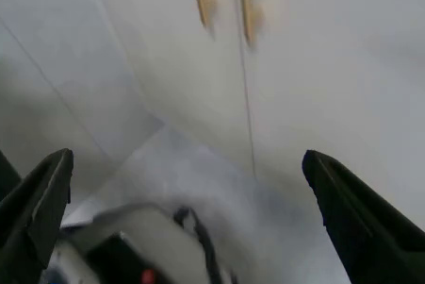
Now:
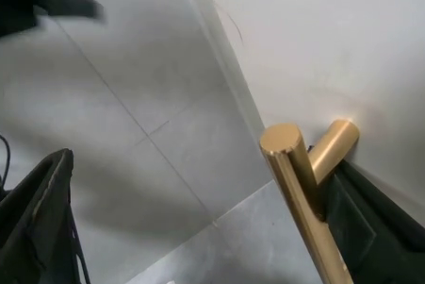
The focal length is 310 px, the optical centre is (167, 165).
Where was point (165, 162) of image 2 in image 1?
[69, 119]
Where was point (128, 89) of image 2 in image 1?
[33, 49]
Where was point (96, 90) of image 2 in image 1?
[3, 50]
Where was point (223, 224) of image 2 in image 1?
[124, 172]
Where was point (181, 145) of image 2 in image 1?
[82, 103]
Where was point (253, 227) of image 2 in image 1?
[149, 169]
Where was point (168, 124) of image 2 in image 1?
[69, 83]
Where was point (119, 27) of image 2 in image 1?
out of view
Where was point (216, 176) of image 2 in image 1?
[113, 130]
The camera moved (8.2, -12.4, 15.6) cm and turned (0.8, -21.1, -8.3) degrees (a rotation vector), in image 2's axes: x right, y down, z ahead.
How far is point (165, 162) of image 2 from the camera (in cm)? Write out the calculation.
Same point in image 1: (69, 119)
Lens distortion: small
Without the rotation = (69, 119) rotated by (-0.8, 21.1, 8.3) degrees = (193, 120)
Shift in y = 120 − 162 = -42 px
Pixels from centre = 120 − 165 = -45 px
Depth = (focal length × move down − pixels from centre × move ahead) / shift = (310 × (-12.4) − (-45) × 15.6) / (-42) = (-3844 − (-702)) / (-42) = -3142 / (-42) = 74.8 cm
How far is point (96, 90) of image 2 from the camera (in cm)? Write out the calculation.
Same point in image 1: (3, 50)
Lens distortion: small
Without the rotation = (3, 50) rotated by (-0.8, 21.1, 8.3) degrees = (146, 54)
Shift in x = 146 − 96 = 50 px
Pixels from centre = 146 − 167 = -21 px
Depth = (focal length × move right − pixels from centre × move ahead) / shift = (310 × 8.2 − (-21) × 15.6) / 50 = (2542 − (-327.6)) / 50 = 2869.6 / 50 = 57.4 cm
